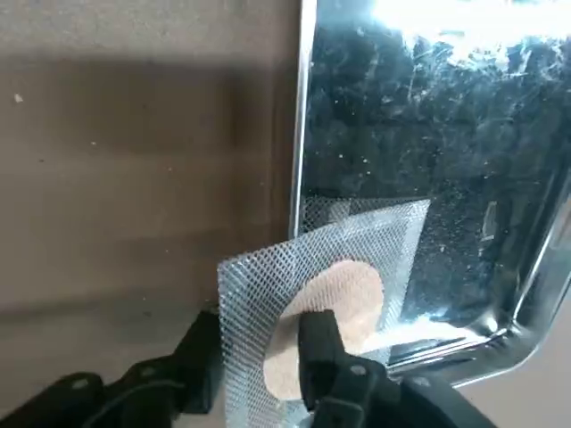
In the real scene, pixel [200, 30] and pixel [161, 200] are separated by 6.6 cm, point to point.
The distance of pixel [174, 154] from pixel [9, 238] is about 6.9 cm.
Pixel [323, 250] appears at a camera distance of 15.4 cm.
